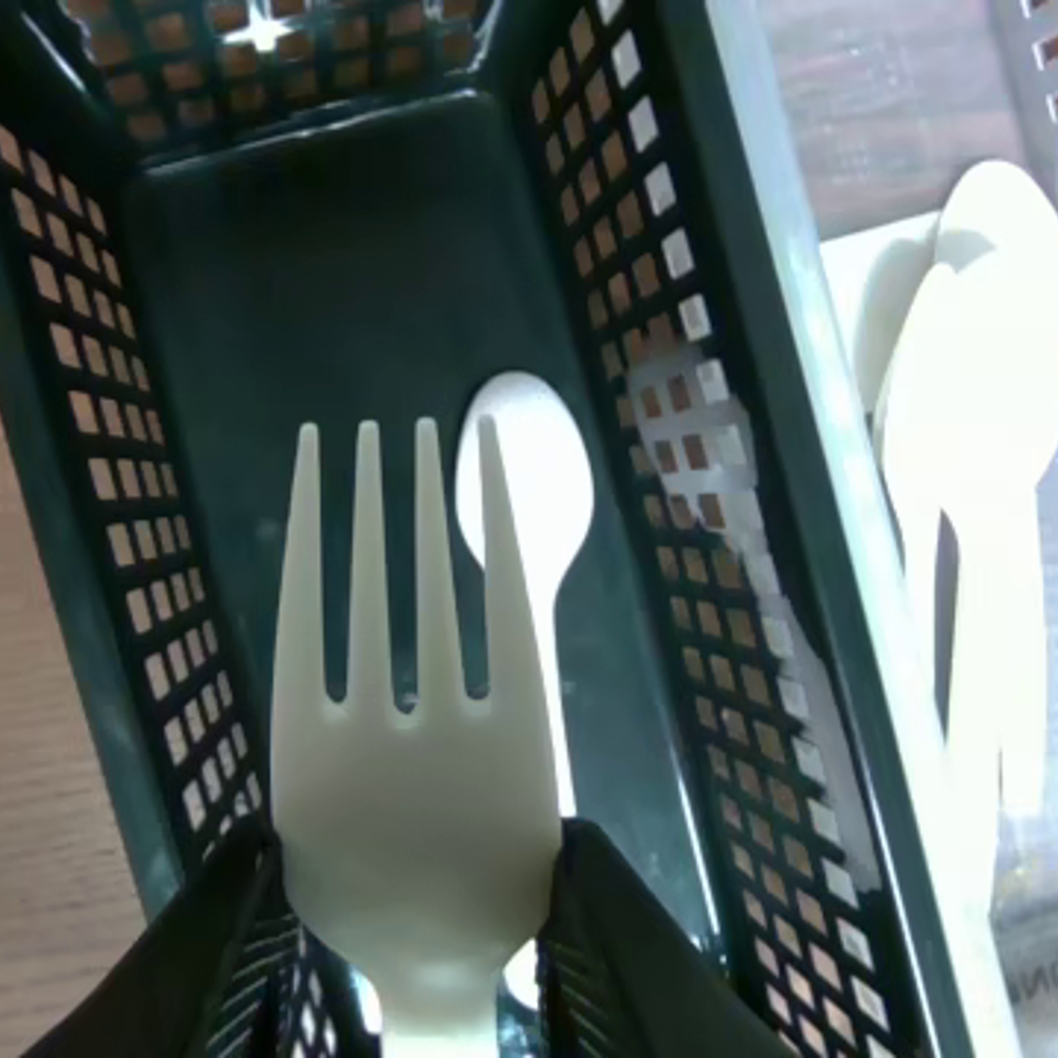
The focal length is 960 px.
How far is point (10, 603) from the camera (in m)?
0.238
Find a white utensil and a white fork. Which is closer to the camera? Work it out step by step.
White utensil: at (545, 451), depth: about 23.6 cm
White fork: at (412, 792), depth: about 9.0 cm
Depths: 9.0 < 23.6
Closer to the camera: white fork
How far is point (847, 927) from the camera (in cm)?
18.2
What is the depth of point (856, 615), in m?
0.159
